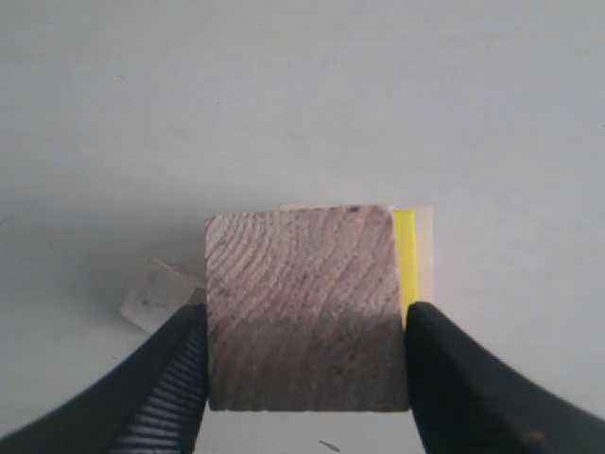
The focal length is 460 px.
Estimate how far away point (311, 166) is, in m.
0.332
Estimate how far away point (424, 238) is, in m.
0.230
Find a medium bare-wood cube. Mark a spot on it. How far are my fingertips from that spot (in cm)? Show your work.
Where the fingertips would meet: pixel (306, 339), depth ≈ 12.0 cm
Medium bare-wood cube: pixel (305, 333), depth ≈ 9.9 cm
Ahead = object depth - fingertip depth = 9.9 - 12.0 = -2.1 cm
Right of the fingertips ≈ 0.0 cm
Down from the fingertips ≈ -0.7 cm
Straight-line distance = sqrt(ahead^2 + right^2 + down^2) = sqrt((-2.1)^2 + 0.0^2 + (-0.7)^2) = 2.2 cm
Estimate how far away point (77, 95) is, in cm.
39.0
